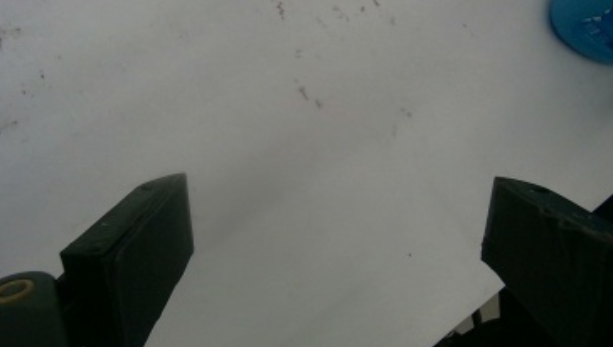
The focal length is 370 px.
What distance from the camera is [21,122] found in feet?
0.54

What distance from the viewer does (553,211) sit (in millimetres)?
75

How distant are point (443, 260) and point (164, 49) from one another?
0.19 m

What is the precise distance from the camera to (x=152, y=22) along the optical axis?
0.17m

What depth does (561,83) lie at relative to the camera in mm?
231

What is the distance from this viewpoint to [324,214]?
19.7 centimetres

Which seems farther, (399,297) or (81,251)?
(399,297)

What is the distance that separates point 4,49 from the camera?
16.1cm

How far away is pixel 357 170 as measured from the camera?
0.660ft

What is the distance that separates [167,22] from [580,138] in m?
0.26

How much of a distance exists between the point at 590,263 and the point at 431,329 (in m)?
0.17

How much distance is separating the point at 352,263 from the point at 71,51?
176 millimetres

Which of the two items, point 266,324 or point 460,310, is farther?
point 460,310

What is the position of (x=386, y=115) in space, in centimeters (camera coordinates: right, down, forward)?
(4.4, -3.2, 20.4)

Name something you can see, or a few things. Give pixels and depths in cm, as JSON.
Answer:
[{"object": "bottle", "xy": [608, 9], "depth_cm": 19.5}]

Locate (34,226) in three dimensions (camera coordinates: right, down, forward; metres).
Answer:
(-0.126, 0.025, 0.166)

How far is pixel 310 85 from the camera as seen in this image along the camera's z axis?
194mm
